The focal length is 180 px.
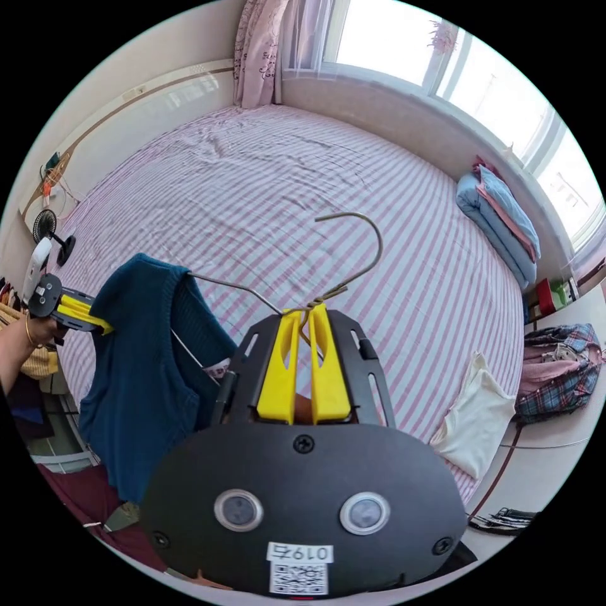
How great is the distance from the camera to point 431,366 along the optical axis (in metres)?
0.304

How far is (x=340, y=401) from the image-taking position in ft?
0.203

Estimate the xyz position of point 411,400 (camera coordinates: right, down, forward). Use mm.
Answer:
(206, 181, 279)

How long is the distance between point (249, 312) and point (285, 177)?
0.428 m

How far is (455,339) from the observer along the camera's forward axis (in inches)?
12.83

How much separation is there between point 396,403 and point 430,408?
0.302ft

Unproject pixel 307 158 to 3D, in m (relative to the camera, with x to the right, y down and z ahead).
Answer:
(0.008, -0.527, 0.495)

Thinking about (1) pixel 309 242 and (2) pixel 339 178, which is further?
(2) pixel 339 178

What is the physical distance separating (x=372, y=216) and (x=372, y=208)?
0.114ft

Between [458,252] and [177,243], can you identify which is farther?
[458,252]

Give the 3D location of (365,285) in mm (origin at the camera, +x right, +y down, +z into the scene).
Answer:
(123, -44, 348)

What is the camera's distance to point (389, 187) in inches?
18.57

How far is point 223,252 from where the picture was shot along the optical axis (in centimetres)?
35.4

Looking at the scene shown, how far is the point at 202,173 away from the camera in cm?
44.9

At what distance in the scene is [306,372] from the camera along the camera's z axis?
0.920 ft

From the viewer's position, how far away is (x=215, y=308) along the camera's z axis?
12.10 inches

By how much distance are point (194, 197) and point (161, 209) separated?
0.120 metres

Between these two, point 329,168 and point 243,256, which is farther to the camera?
point 329,168

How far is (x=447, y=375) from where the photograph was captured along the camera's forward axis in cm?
29.7

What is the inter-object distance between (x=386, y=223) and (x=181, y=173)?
737 mm

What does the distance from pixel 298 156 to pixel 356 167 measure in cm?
21.2

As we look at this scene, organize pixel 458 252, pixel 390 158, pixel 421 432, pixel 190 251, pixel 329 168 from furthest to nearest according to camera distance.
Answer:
pixel 390 158
pixel 329 168
pixel 458 252
pixel 190 251
pixel 421 432

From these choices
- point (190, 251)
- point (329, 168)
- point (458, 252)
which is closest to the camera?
point (190, 251)
